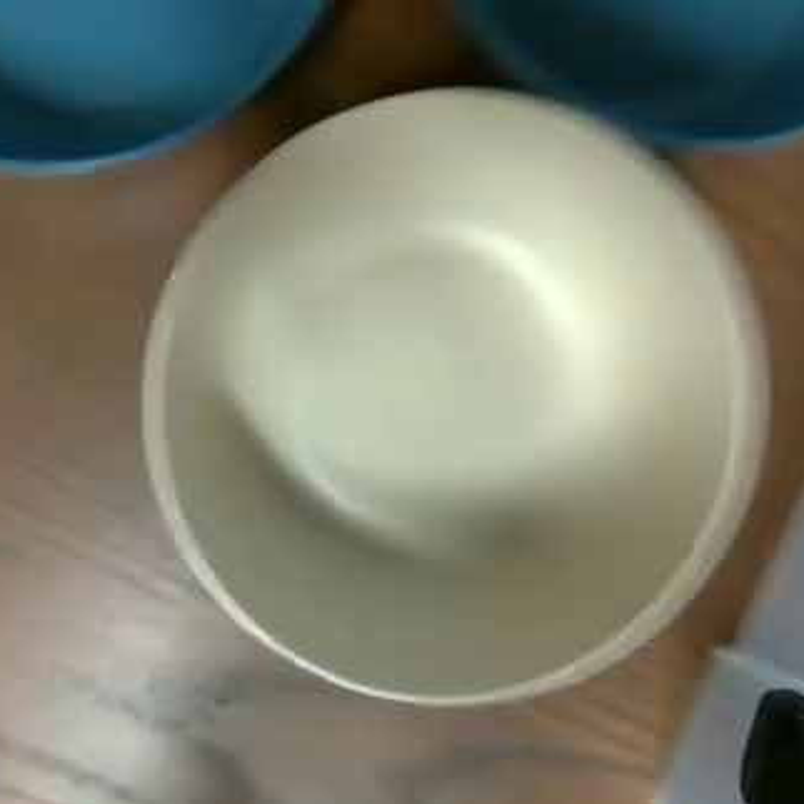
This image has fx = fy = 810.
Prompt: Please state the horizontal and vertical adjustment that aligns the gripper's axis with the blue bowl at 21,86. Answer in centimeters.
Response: Move 10.4 cm left and 6.3 cm up.

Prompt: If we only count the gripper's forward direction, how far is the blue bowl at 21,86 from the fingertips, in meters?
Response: Estimated 0.219 m.

